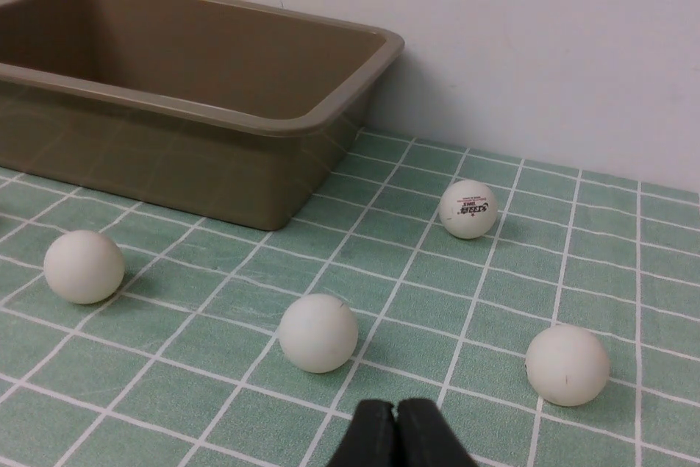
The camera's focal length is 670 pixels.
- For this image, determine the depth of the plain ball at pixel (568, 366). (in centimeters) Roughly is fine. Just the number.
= 32
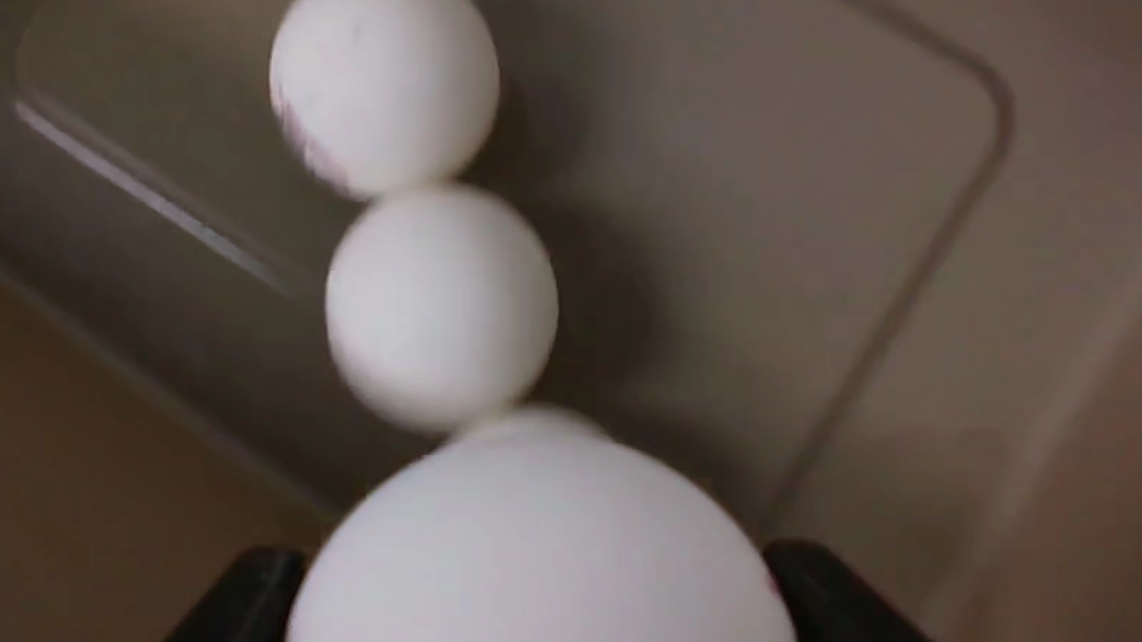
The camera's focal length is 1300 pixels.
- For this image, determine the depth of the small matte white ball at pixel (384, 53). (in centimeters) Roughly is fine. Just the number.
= 21
